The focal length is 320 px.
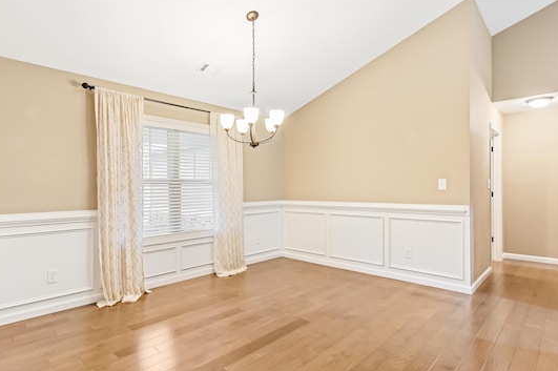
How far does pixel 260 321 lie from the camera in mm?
2950

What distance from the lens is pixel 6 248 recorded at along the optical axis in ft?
9.17

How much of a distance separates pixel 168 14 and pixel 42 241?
8.27 ft

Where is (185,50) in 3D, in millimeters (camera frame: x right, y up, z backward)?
(-1053, 1507, -3513)

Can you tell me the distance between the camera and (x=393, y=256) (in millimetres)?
4355

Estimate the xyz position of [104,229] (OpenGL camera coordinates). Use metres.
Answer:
(-1.86, -0.47, -3.30)

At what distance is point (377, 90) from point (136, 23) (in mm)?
3156

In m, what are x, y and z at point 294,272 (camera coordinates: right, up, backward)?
(0.21, -1.25, -4.61)

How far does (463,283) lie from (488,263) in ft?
3.75

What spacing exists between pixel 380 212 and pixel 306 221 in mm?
1310

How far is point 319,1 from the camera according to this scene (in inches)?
131

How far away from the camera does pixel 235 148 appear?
4.68 m

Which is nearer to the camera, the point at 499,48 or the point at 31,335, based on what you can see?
the point at 31,335

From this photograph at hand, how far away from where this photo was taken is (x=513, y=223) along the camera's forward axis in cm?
557

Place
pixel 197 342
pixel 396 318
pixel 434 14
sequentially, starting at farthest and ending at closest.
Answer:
pixel 434 14 → pixel 396 318 → pixel 197 342

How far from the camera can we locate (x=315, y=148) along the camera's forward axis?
5.25m

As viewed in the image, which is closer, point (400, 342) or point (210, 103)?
point (400, 342)

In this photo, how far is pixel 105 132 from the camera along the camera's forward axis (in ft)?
10.9

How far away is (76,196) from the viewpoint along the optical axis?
325 cm

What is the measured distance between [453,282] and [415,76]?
2.56 metres

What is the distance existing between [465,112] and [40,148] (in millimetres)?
4572

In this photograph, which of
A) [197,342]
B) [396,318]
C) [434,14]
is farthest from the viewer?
[434,14]
